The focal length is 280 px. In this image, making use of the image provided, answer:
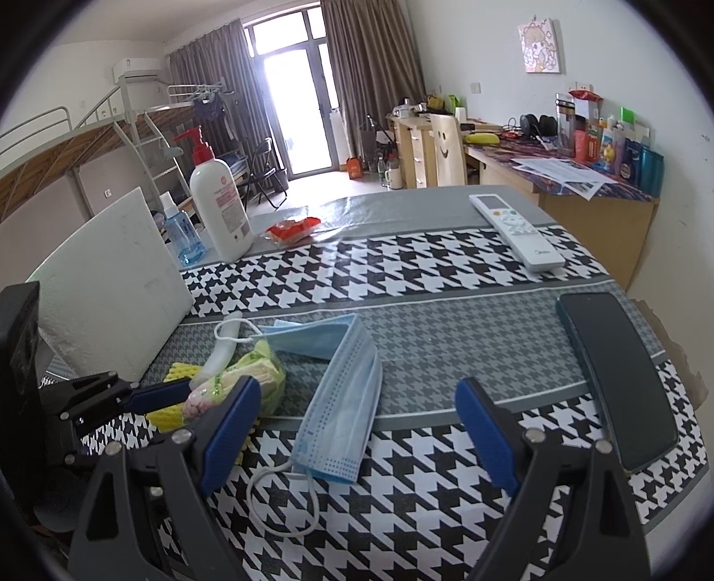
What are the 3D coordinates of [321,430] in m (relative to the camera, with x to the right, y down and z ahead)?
(-0.019, 0.066, 0.132)

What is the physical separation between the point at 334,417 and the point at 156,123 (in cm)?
329.3

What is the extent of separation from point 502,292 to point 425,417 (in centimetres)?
14.1

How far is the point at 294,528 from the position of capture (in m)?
0.114

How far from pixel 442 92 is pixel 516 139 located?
78.97 inches

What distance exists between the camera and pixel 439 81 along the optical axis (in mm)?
2079

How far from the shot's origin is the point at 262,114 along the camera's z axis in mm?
2855

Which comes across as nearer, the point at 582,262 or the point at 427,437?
the point at 427,437

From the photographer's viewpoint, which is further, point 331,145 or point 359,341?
point 331,145

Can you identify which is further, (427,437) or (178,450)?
(427,437)

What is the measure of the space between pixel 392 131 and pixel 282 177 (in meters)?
1.494

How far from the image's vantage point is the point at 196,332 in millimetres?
258

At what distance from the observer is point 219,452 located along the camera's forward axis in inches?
2.75

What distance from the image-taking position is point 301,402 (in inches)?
7.10

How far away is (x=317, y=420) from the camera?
134 mm

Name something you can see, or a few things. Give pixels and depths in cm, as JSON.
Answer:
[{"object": "blue face mask", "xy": [344, 402], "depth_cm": 14.8}]

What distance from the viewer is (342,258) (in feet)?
1.018

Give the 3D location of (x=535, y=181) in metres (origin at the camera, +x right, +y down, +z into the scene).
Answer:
(0.376, -0.260, 0.445)
